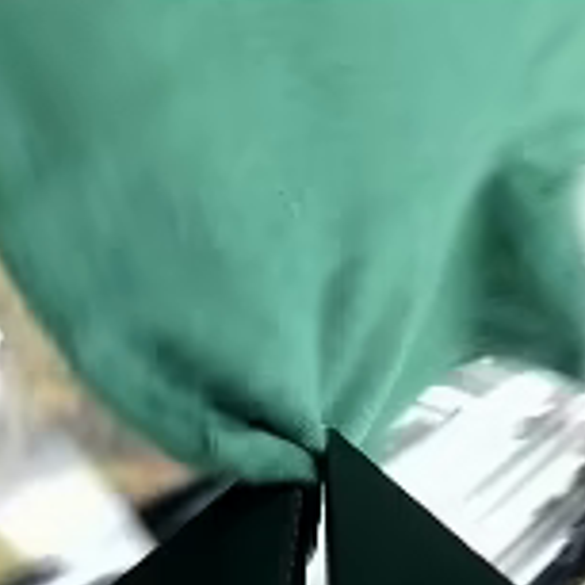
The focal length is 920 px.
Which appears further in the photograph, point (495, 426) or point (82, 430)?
point (495, 426)

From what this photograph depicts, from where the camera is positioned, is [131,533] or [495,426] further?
[495,426]

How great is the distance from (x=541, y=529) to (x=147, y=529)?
0.427 m

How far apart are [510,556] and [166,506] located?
0.394 m

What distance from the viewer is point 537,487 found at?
0.520m

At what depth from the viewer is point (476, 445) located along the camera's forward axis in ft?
1.444

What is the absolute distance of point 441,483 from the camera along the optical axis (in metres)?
0.437

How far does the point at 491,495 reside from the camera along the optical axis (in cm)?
49.9

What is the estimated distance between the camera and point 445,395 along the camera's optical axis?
15.38 inches

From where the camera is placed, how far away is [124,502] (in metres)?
0.287

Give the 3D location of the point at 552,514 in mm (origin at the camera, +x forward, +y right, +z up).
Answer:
(660, 189, -162)

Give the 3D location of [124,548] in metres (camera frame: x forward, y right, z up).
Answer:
(0.297, -0.055, -0.083)

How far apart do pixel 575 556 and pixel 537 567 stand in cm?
5.8

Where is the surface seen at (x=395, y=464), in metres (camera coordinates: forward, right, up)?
(0.373, 0.042, -0.071)

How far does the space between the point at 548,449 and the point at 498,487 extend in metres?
0.050

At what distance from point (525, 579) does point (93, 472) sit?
0.449 meters

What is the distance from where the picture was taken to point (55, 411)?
0.245 meters

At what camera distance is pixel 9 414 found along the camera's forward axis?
234 mm

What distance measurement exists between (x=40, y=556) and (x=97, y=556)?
2.4 cm

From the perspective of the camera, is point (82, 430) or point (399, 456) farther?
point (399, 456)

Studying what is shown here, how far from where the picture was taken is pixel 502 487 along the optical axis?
1.661ft
